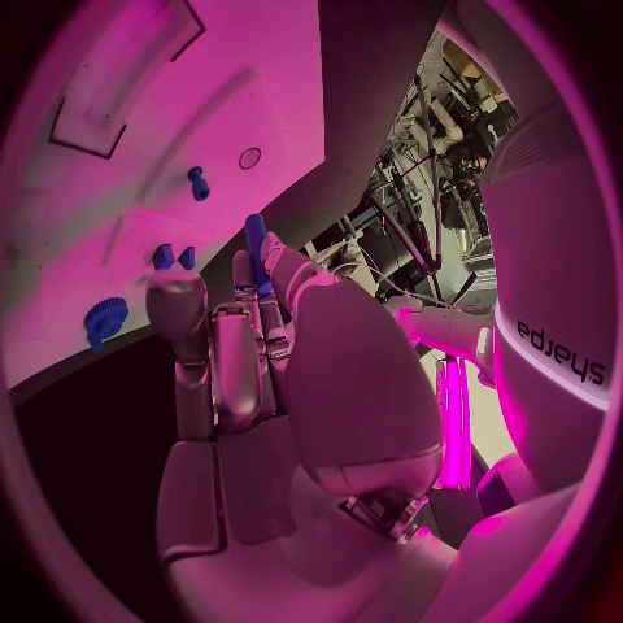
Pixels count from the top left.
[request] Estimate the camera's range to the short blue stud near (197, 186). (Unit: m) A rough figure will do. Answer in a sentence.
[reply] In camera coordinates, the short blue stud near (197, 186) has a depth of 0.10 m.
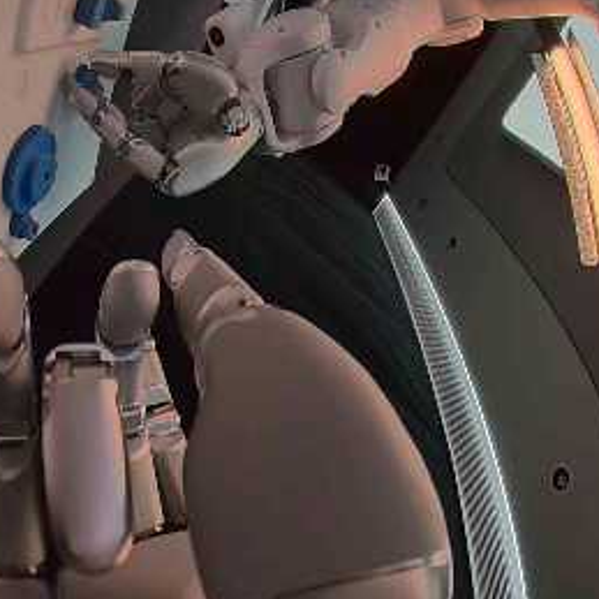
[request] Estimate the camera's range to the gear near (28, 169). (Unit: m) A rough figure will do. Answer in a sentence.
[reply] In camera coordinates, the gear near (28, 169) has a depth of 0.17 m.
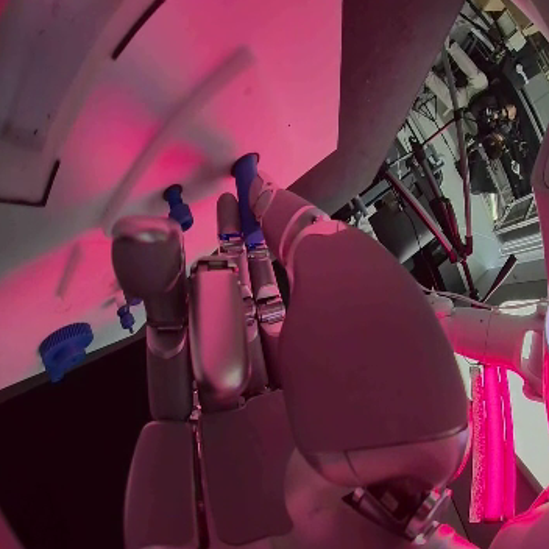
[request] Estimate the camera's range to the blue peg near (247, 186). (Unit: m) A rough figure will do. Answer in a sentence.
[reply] In camera coordinates, the blue peg near (247, 186) has a depth of 0.13 m.
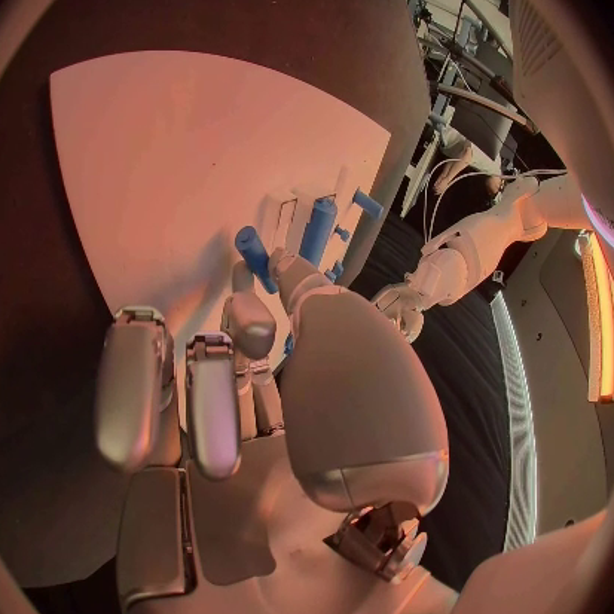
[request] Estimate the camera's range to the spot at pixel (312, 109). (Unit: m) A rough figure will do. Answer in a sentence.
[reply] In camera coordinates, the spot at pixel (312, 109) has a depth of 0.12 m.
